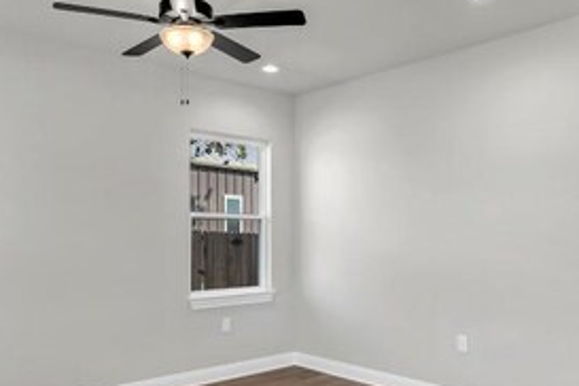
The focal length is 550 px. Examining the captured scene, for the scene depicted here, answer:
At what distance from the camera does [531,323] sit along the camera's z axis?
375cm

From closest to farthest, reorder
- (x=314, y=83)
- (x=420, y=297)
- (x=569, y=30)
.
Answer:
(x=569, y=30), (x=420, y=297), (x=314, y=83)

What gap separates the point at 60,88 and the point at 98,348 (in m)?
2.06

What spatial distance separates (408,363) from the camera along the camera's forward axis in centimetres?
460

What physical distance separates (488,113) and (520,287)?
1.34 metres

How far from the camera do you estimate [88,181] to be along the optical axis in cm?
448

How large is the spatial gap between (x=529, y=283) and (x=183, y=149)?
3.10 metres

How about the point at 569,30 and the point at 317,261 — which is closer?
the point at 569,30

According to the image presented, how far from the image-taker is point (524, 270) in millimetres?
3818

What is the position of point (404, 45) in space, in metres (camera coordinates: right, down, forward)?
(0.92, -1.13, 4.34)

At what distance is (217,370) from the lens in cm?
506

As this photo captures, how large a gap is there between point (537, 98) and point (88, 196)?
348 cm

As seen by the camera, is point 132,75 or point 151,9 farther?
point 132,75

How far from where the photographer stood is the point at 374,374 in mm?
4870

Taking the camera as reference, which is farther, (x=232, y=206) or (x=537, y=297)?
(x=232, y=206)

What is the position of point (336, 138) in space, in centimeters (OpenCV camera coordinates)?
(49, -51, 546)

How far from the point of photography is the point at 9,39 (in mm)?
4226

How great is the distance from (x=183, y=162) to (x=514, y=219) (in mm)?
2847

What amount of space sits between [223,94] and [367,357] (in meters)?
2.83

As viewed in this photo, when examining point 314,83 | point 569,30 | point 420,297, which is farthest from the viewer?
point 314,83

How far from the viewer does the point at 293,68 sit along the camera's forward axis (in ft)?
16.4

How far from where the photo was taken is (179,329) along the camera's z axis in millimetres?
4871

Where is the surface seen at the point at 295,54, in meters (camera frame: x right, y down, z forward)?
(0.08, -1.11, 4.60)
